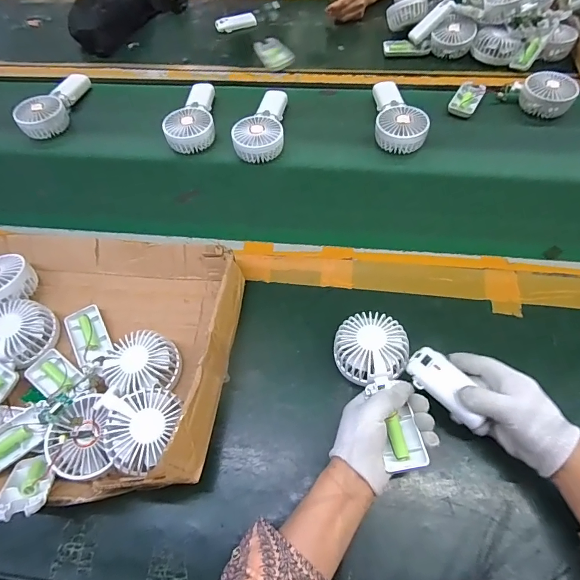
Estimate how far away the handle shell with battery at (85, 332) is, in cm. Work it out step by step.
Opposite edges: (73, 312), (93, 363)
Actual span ~ 7.2 cm
Apparent span = sqrt((93 - 73)**2 + (363 - 312)**2) = 55 px
Focal length ~ 400 px
Distance from the camera = focal length * actual span / apparent span = 400 * 7.2 / 55 = 52.4 cm
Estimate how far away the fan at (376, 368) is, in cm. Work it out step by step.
Opposite edges: (365, 312), (393, 474)
Actual span ~ 18.5 cm
Apparent span = sqrt((393 - 365)**2 + (474 - 312)**2) = 164 px
Distance from the camera = focal length * actual span / apparent span = 400 * 18.5 / 164 = 45.1 cm
